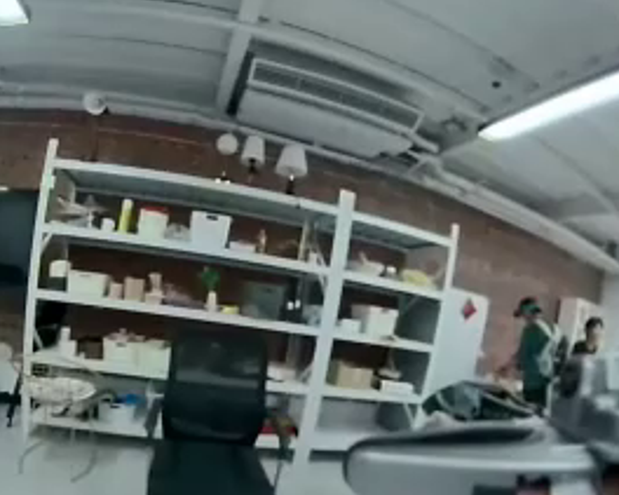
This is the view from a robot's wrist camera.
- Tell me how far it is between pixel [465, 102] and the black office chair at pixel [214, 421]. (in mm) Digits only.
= 3167
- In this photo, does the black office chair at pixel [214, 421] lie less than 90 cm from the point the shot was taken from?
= no
